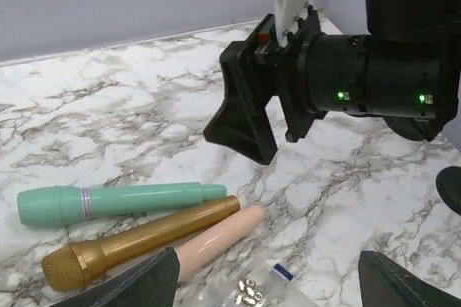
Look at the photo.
A person stands across from the camera looking straight at it. To that person, is the pink microphone at column 215, row 240 on the right or left side of the gold microphone at column 75, row 265? -> left
In a horizontally flipped copy of this photo, is the pink microphone at column 215, row 240 to the left or right of the gold microphone at column 75, row 265? -> left
